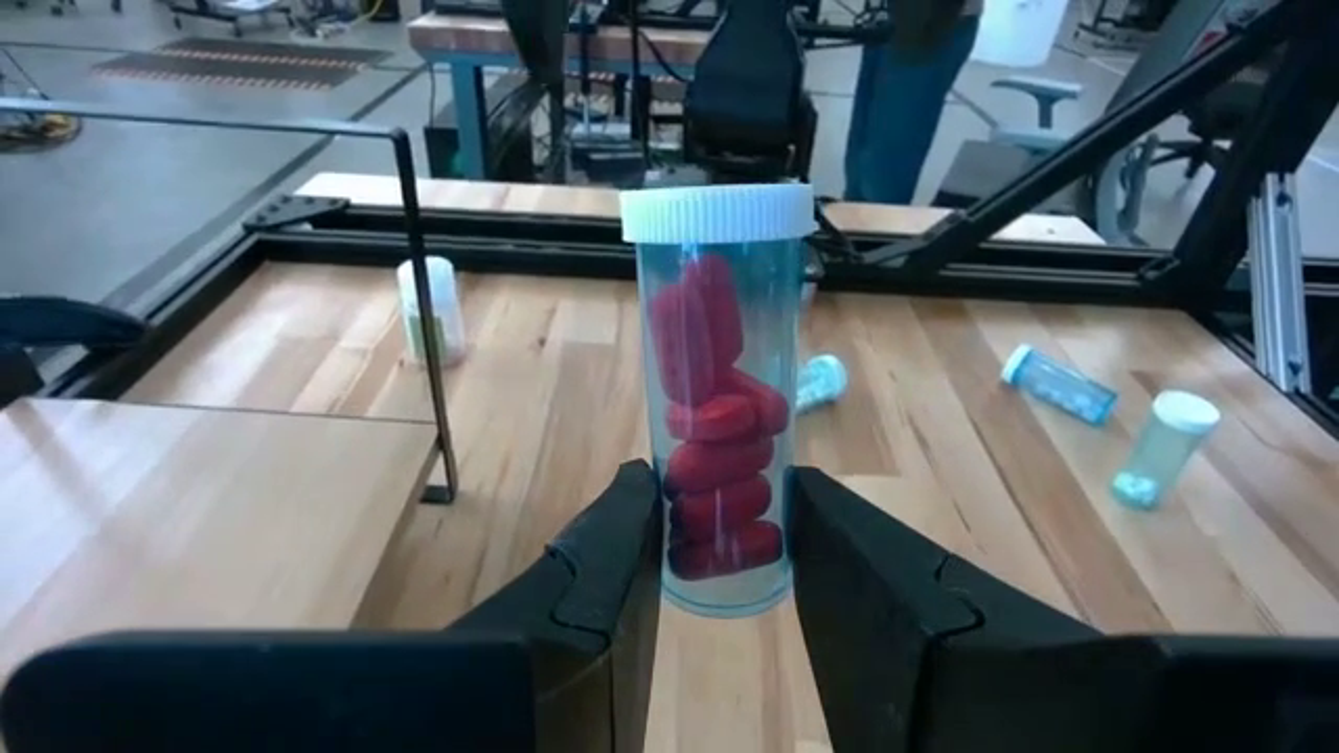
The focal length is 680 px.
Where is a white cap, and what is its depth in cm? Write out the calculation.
Location: (704, 212)
Endpoints: (622, 218), (812, 210)
Span in the image = √((812 − 622)² + (218 − 210)²) = 190 px
Real span ≈ 2.5 cm
Distance = focal length × real span / span in the image = 680 × 2.5 / 190 = 8.9 cm
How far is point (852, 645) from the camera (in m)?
0.078
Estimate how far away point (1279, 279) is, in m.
0.458
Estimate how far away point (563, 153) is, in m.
2.435
